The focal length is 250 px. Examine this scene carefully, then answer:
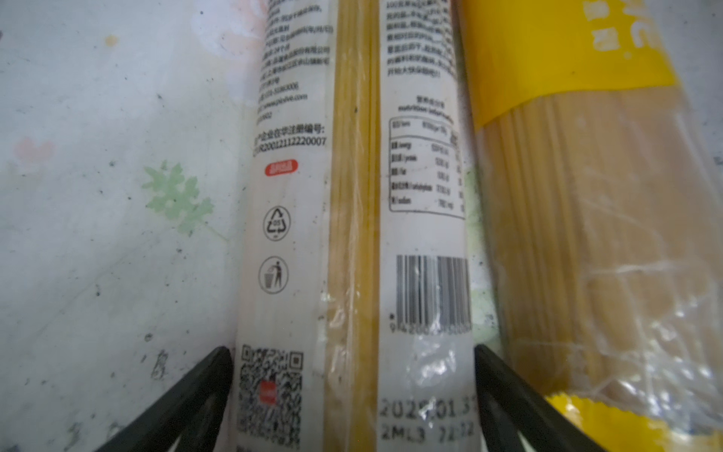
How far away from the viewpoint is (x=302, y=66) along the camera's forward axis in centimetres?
9.3

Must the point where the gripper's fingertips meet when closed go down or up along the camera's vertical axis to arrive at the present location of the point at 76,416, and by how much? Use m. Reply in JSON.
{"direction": "down", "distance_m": 0.018}

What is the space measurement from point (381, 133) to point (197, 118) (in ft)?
0.30

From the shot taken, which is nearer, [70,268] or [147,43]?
[70,268]

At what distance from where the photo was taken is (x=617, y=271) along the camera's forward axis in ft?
0.26

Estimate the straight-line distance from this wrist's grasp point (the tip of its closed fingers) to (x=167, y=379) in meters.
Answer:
0.07

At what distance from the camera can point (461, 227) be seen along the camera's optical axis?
8.2 centimetres

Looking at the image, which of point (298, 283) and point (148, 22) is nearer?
point (298, 283)

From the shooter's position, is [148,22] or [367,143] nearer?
[367,143]

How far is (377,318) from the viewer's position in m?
0.07

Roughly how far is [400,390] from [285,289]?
4.1 centimetres

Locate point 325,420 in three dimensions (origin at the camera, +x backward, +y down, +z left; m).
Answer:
(-0.068, 0.051, 0.007)

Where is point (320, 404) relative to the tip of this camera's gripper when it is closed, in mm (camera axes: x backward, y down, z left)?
(25, -3, 8)

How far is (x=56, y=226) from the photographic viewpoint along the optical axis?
4.18 inches

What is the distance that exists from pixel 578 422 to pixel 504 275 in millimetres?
45

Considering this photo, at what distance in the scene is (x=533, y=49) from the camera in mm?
98

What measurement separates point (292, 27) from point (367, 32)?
30 millimetres

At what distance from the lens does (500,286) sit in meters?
0.10

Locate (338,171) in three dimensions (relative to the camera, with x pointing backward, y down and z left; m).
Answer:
(-0.082, -0.014, 0.005)

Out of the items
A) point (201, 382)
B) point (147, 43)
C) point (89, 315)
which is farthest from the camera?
point (147, 43)

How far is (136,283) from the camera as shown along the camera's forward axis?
0.10m

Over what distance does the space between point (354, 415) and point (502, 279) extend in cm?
7.5

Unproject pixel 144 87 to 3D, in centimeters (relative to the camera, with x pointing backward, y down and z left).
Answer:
(-12.0, -5.7, 9.8)

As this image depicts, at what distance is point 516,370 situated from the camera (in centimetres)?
9.7

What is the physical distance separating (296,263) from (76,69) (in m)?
0.14

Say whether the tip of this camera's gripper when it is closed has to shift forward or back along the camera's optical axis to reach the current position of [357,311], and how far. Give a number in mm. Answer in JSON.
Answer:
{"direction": "back", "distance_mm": 21}

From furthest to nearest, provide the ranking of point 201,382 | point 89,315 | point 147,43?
point 147,43
point 89,315
point 201,382
